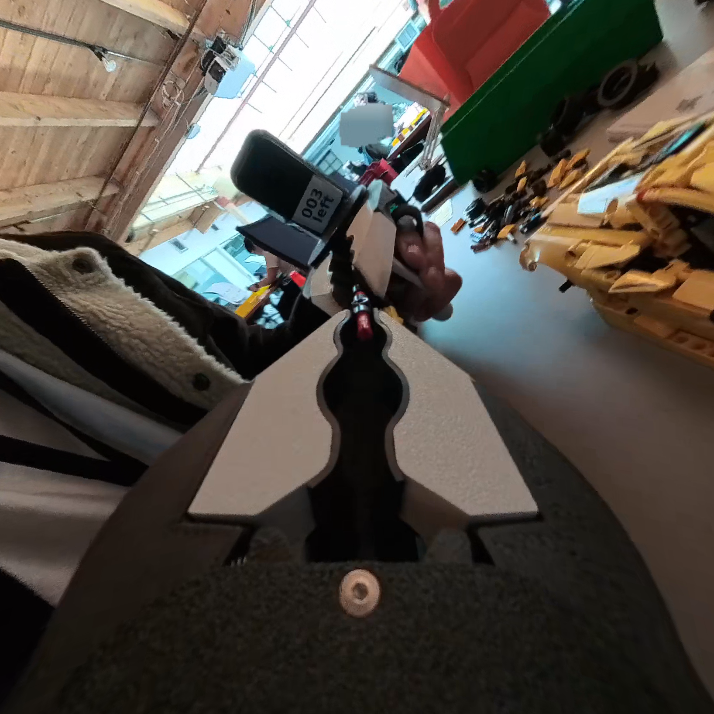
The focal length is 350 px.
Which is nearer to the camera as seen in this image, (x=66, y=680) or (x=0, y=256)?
(x=66, y=680)

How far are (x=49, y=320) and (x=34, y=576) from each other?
6.80 inches

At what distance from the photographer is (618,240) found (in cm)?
16.6

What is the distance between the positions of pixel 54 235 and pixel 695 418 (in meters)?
0.511

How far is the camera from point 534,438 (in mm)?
78

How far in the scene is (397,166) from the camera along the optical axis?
342.2 cm

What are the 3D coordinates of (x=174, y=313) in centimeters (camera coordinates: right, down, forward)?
(-18.7, -4.5, 36.6)

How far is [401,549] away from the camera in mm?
184

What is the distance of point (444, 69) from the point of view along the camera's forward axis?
3.005ft

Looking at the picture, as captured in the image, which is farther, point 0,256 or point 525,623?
point 0,256

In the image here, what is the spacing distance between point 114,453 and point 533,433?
10.64 inches

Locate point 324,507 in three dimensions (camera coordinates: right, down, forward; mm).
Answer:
(-7, 32, 75)

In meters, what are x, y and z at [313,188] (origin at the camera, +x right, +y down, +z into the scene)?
(-0.034, -0.132, 0.272)

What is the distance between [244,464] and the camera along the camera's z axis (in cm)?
7.4

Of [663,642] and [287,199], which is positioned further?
[287,199]

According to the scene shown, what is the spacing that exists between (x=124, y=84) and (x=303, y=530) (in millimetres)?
5882

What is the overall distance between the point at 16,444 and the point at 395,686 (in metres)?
0.275

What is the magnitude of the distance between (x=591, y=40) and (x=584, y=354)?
19.15 inches

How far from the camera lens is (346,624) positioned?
0.047 metres

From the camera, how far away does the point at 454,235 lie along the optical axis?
50.5 cm

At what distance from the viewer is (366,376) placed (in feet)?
1.130
